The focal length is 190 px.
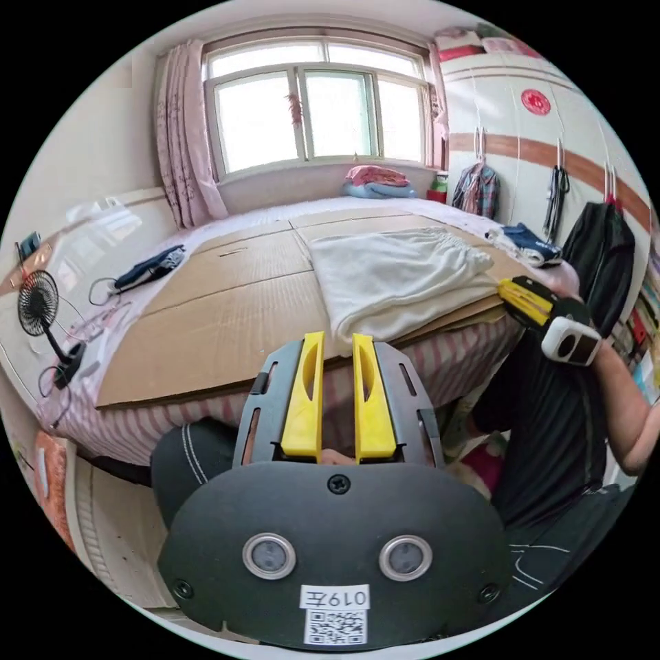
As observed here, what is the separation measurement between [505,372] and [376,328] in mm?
470

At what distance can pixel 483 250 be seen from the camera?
0.567m

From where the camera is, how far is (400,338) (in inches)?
12.08

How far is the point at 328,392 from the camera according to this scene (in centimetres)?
29.5

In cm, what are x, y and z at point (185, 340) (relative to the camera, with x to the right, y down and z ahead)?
(-29.4, 1.4, 31.9)

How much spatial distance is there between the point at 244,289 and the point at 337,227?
0.583m

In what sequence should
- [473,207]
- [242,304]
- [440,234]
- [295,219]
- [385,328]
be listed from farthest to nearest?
[473,207] → [295,219] → [440,234] → [242,304] → [385,328]

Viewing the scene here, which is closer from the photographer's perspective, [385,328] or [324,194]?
[385,328]

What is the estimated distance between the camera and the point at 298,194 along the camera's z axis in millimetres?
2005

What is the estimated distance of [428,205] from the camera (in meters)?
1.469

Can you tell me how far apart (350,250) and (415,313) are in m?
0.223

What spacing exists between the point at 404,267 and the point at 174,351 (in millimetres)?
491

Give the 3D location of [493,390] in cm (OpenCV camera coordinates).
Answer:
(49.5, 17.6, 45.8)

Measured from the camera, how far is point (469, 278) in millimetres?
344

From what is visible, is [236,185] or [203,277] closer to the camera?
[203,277]

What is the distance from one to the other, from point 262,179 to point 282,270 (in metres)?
2.206

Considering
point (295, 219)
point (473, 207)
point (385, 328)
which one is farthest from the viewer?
point (473, 207)

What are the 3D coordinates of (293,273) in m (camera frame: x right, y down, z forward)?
(-0.101, -0.156, 0.483)

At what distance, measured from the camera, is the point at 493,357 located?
1.456 feet

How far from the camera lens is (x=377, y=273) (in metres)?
0.361

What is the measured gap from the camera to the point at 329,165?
6.141ft

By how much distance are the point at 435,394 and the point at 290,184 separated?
257.6cm

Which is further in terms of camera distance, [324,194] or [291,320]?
[324,194]
